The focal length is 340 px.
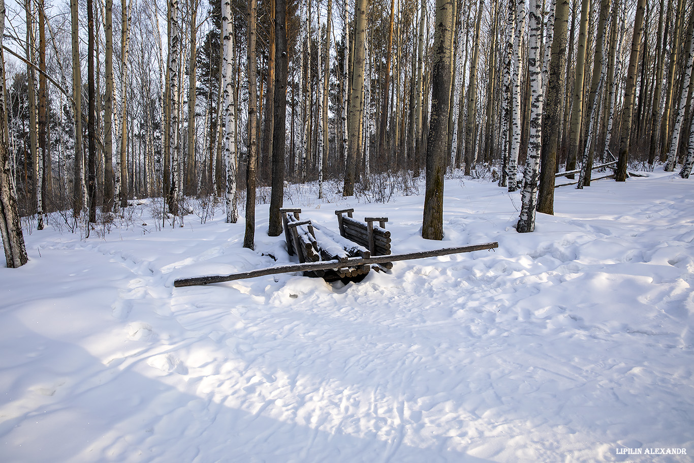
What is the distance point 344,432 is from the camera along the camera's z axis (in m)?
2.27

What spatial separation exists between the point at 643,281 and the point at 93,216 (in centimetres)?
1190

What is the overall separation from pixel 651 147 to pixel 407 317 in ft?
59.5

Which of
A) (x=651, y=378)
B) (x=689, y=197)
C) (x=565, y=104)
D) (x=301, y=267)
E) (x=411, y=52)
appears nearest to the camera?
(x=651, y=378)

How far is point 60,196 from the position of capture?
1312 centimetres

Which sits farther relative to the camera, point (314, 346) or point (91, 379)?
point (314, 346)

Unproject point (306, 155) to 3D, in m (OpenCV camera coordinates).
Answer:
(-2.38, -4.49, 20.02)

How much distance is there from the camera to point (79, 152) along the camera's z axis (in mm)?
10562

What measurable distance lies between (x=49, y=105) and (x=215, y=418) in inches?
1077

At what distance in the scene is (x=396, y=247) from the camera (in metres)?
6.05

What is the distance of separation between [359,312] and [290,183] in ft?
50.8

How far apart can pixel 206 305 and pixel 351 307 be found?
1809 millimetres

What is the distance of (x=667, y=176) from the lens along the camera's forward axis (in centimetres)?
1184

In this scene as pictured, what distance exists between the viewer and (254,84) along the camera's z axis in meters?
7.37

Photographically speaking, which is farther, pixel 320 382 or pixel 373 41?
pixel 373 41

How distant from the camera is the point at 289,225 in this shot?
5926 mm

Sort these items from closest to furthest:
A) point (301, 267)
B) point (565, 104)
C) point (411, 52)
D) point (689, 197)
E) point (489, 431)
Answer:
1. point (489, 431)
2. point (301, 267)
3. point (689, 197)
4. point (565, 104)
5. point (411, 52)

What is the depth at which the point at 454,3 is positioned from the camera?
565cm

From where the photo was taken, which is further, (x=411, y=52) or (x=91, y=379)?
(x=411, y=52)

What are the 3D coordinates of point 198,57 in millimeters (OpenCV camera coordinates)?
(-9006, -10530, 20578)

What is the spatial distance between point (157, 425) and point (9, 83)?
85.6ft

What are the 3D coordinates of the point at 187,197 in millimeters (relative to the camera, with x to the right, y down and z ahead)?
(-8025, -1715, 17109)

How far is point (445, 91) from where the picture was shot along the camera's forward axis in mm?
5777
